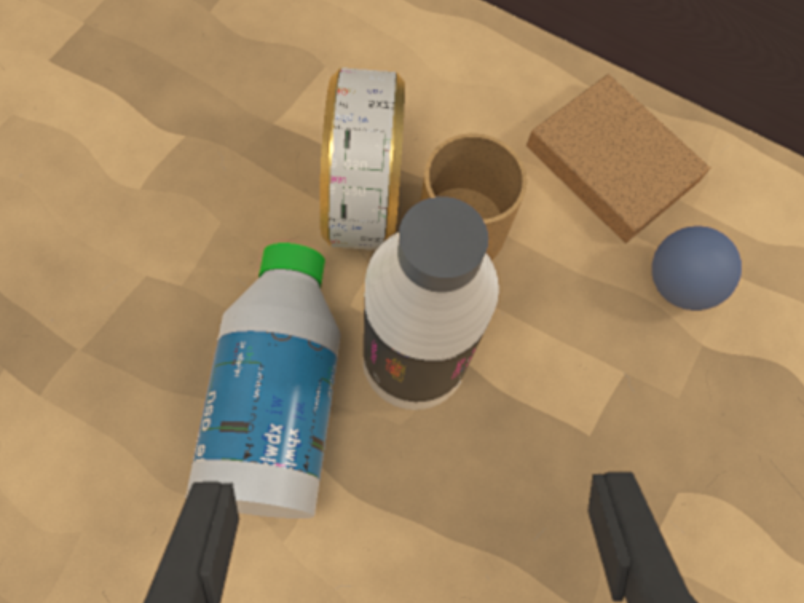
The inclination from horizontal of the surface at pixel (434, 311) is 65 degrees.
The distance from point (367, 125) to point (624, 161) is 6.1 in.
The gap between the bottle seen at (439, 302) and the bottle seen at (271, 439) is 0.4 in.
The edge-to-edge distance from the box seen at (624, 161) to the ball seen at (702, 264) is 0.5 in.
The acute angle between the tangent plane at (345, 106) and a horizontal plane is 2 degrees.
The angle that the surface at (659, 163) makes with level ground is 0 degrees.
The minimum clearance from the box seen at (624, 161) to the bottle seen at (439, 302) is 4.1 in.
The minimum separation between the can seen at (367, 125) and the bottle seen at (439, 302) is 0.8 in.
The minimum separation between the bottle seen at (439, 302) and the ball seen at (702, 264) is 3.9 in.
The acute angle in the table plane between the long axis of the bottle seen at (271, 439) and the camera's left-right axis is 84 degrees.
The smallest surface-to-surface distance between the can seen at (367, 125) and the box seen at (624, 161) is 2.8 in.
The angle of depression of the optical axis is 69 degrees.
